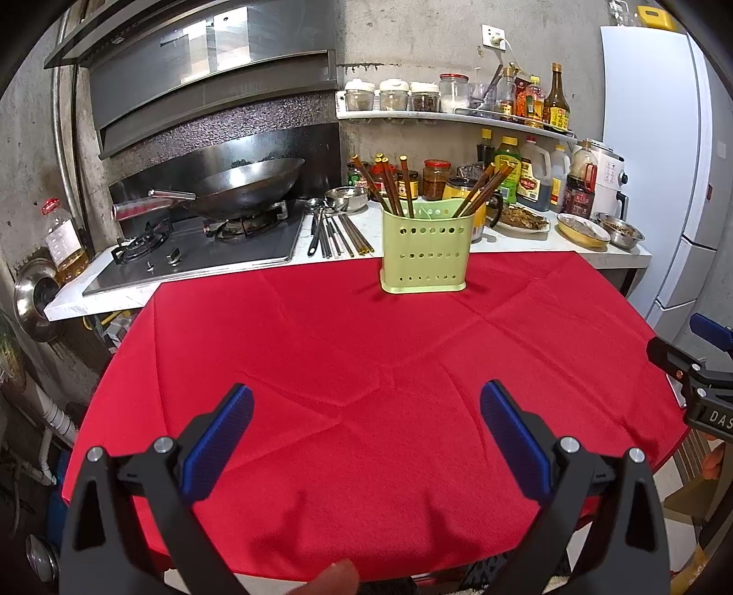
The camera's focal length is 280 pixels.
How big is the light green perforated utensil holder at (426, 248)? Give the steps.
Real span ≈ 15.0 cm
Edges: (425, 201), (428, 292)
Span in pixels = √((428 - 425)² + (292 - 201)²) = 91 px
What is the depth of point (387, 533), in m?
0.18
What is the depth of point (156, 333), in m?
0.39
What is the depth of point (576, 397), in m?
0.27
